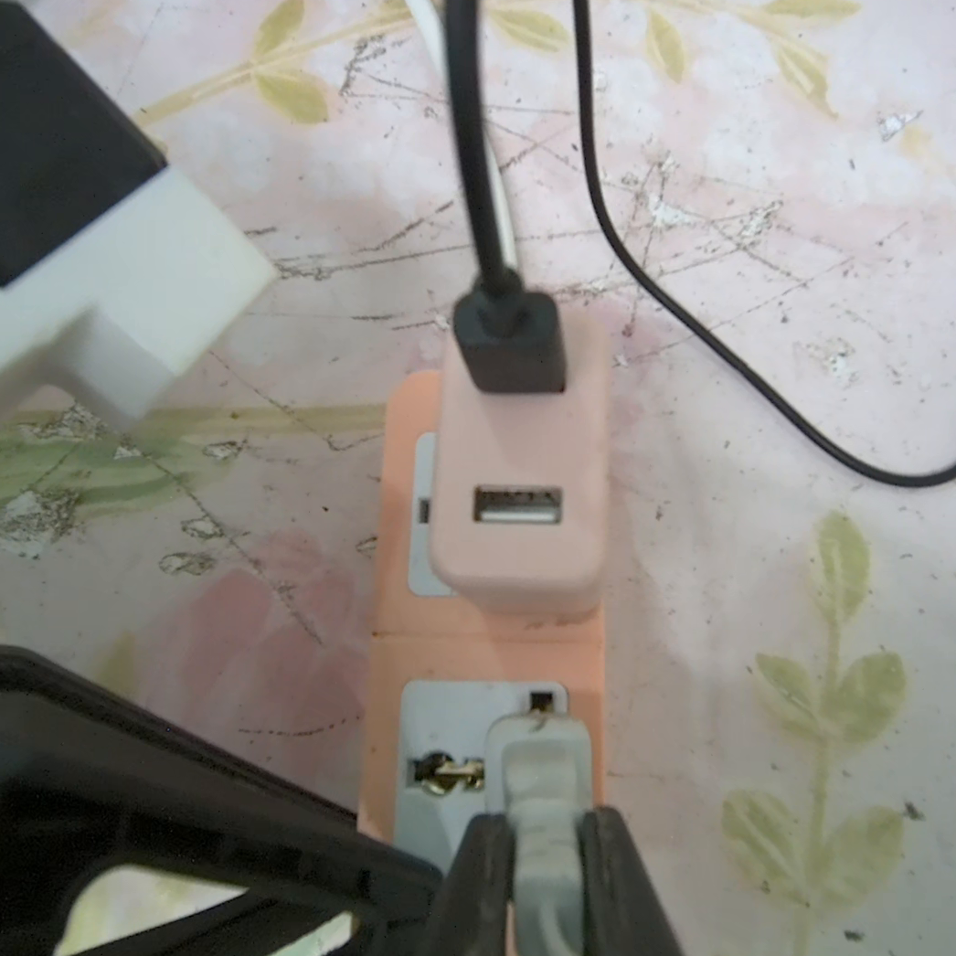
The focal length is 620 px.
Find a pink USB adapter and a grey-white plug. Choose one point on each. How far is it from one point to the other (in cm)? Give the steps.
Pink USB adapter: pixel (518, 489), depth ≈ 8.9 cm
Grey-white plug: pixel (538, 782), depth ≈ 9.8 cm
Difference in the image plane ≈ 4.4 cm
Depth difference = 9.8 − 8.9 = 0.9 cm
Total distance = √(difference in the image plane² + depth difference²) = √(4.4² + 0.9²) = 4.5 cm
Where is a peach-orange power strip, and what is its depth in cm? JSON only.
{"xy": [486, 650], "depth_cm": 12.6}
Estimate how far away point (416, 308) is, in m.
0.178
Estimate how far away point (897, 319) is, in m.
0.169
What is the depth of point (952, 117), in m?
0.182
